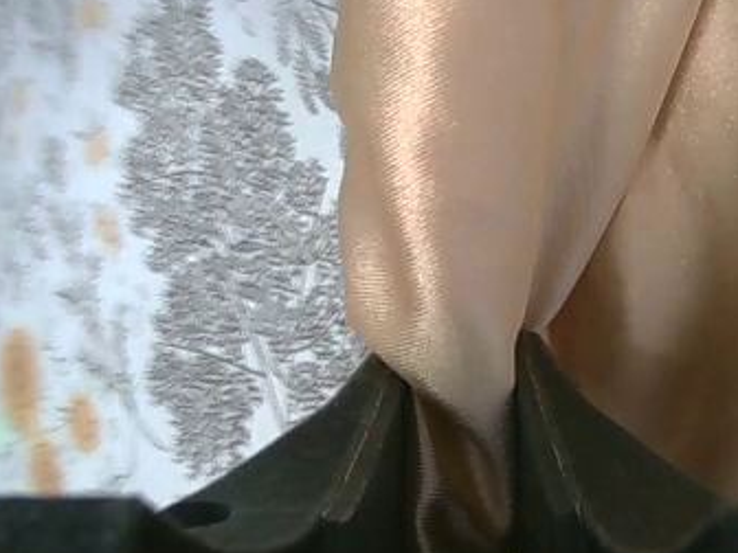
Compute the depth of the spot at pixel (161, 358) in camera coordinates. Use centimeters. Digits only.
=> 26.7
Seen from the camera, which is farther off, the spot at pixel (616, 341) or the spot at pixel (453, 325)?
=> spot at pixel (616, 341)
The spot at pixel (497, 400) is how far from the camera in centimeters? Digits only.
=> 11.5
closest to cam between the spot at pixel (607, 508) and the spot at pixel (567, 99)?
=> spot at pixel (607, 508)
